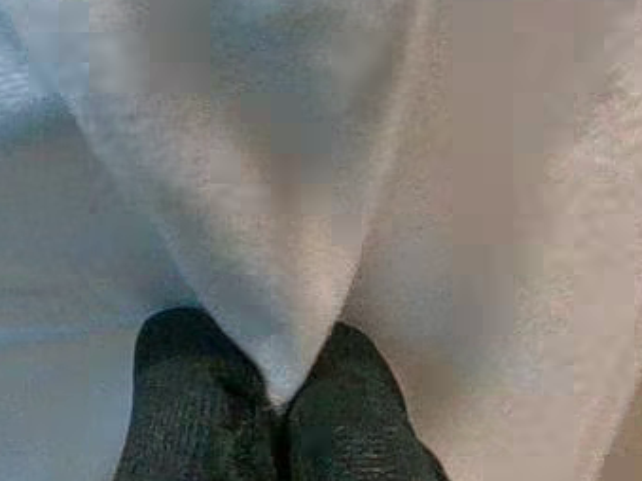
- Give the depth of the spot at <328, 461> relative to the camera.
- Roughly 7 cm
- The spot at <629, 78> to the spot at <561, 353>, how far?
- Roughly 4 cm
- Which is further off, the spot at <235, 302> or the spot at <561, 353>?
- The spot at <561, 353>
